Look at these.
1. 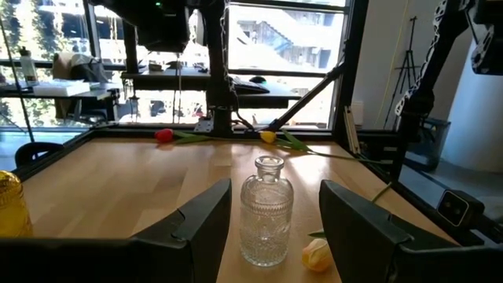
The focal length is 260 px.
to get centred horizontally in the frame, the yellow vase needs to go right.
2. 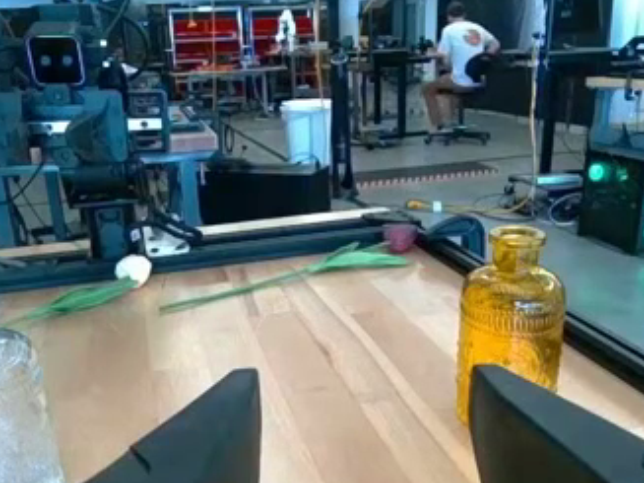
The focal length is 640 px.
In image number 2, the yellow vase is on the right.
